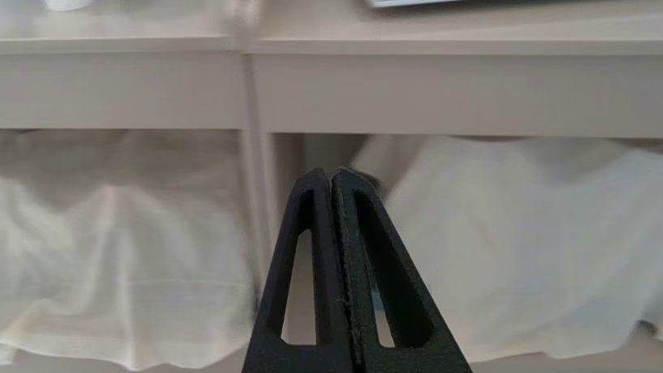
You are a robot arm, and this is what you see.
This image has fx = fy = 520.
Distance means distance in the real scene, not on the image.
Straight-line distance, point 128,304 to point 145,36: 45.4 centimetres.
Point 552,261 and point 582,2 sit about 35.2 centimetres from each other.
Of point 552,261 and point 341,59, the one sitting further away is point 552,261.
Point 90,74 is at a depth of 52.4 centimetres.
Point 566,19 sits 52.1 centimetres from the camera.
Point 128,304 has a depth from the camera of 78.7 centimetres.
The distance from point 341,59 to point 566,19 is 21.4 centimetres.
